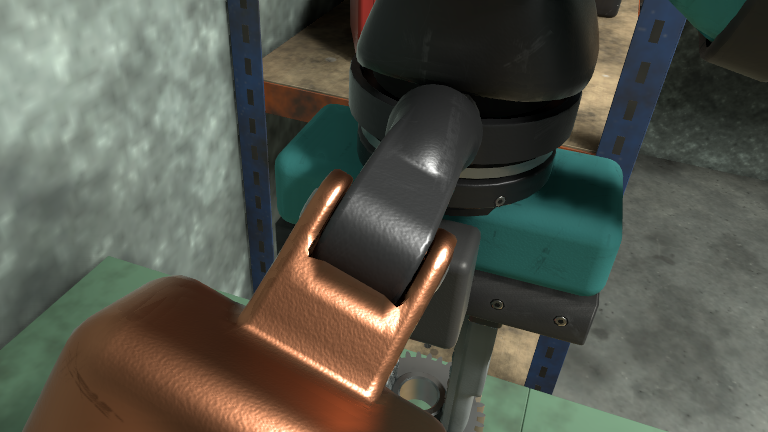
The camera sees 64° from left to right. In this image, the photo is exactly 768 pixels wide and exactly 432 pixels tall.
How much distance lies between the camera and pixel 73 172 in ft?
1.685

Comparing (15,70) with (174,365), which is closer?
(174,365)

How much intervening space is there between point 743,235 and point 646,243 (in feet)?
1.241

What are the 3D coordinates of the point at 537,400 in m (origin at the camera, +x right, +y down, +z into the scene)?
(0.119, 0.143, 0.473)

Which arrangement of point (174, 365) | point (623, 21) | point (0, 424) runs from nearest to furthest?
point (174, 365), point (0, 424), point (623, 21)

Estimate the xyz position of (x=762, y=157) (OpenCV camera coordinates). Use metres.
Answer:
(1.491, -0.230, 2.406)

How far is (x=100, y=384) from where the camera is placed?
0.284 ft

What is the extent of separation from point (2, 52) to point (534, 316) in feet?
1.348

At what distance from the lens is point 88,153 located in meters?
0.525

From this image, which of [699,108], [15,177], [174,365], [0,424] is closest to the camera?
[174,365]

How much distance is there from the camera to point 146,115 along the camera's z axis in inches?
23.03

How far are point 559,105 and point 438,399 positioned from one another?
0.157 meters

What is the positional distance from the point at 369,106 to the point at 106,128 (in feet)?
1.450

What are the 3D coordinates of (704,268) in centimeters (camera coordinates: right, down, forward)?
(103.9, 17.0, 197.9)

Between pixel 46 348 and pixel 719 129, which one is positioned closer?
pixel 46 348

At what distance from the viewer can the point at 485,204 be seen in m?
0.176

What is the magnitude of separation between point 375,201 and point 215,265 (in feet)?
2.345

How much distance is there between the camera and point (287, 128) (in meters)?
0.895

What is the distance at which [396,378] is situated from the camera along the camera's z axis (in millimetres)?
286

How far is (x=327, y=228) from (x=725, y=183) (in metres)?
2.679

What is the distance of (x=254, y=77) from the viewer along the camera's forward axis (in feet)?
2.303

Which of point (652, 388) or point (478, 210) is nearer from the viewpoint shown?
point (478, 210)

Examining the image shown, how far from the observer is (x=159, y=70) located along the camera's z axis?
23.09 inches
